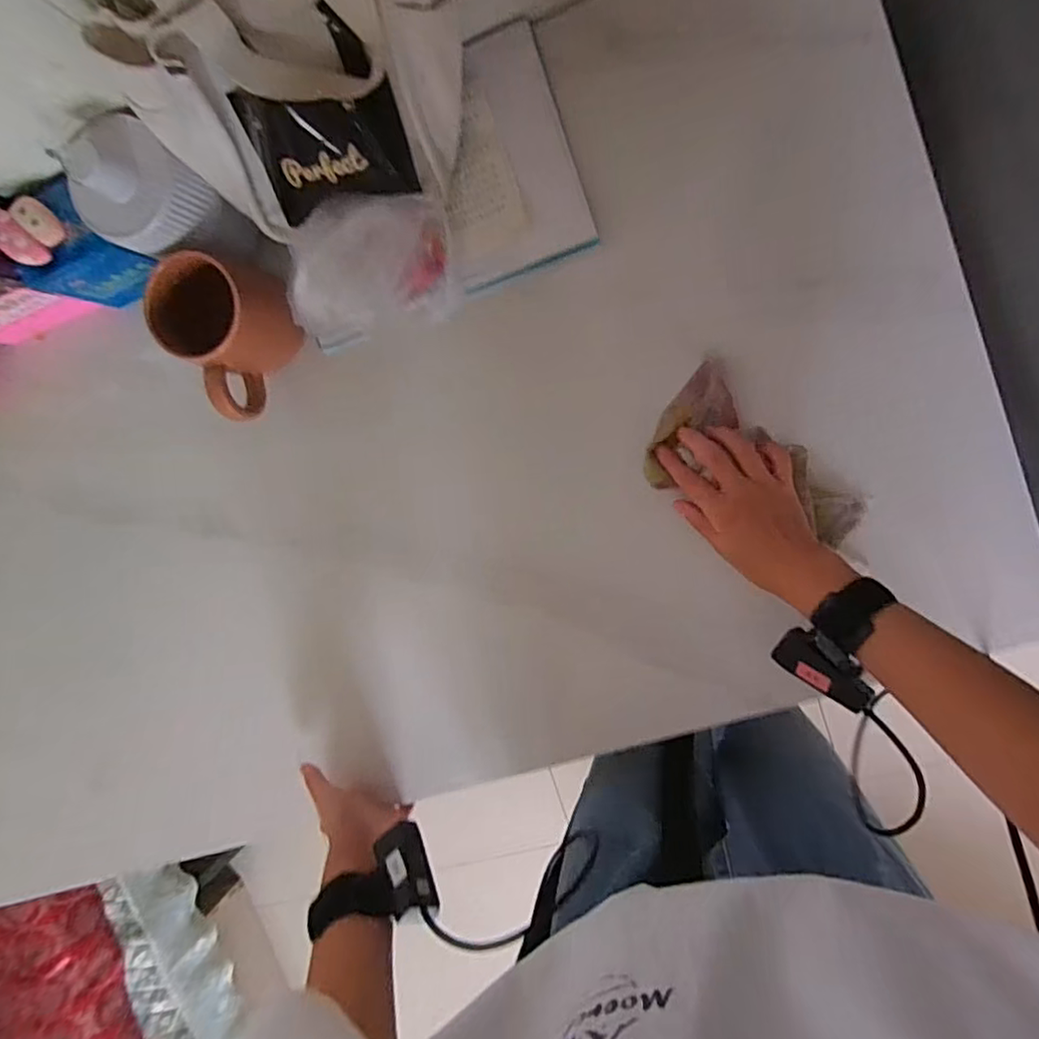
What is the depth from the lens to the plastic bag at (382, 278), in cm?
46.1
